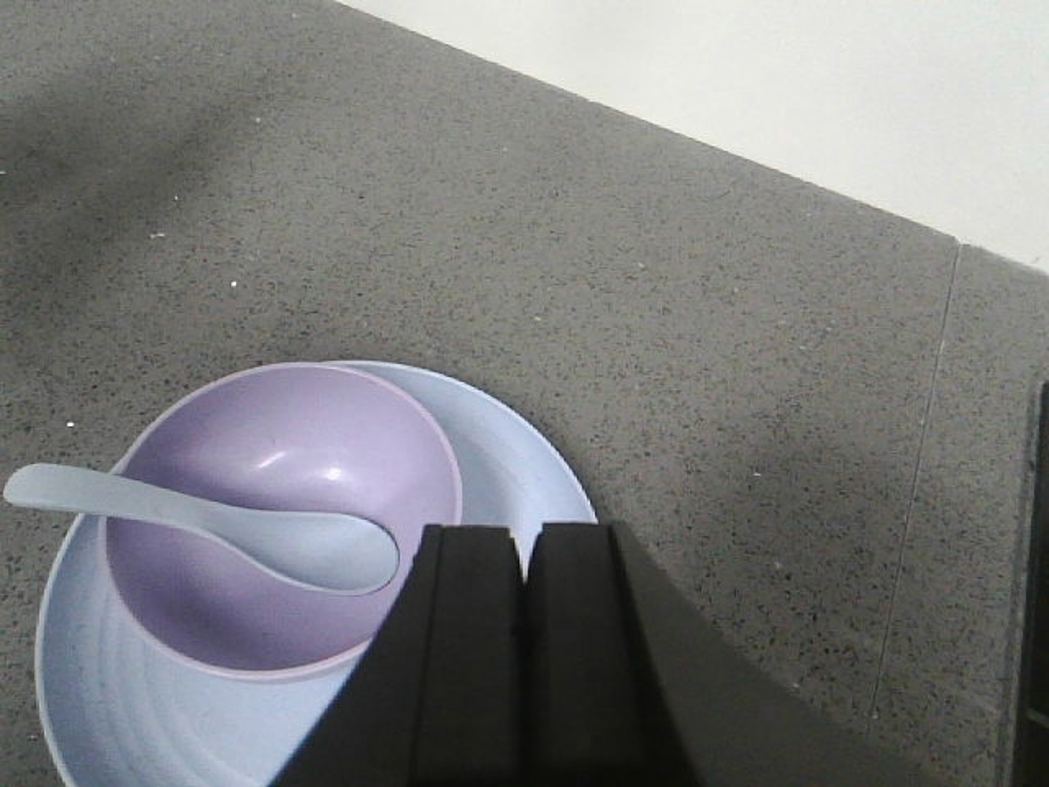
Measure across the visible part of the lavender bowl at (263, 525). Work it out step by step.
Physical size ~ 13.1 cm
Opposite edges: (168, 653), (375, 377)
Size in pixels = sqrt((375 - 168)**2 + (653 - 377)**2) = 345 px
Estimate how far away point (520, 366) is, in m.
0.45
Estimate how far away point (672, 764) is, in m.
0.07
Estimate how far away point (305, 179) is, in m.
0.52
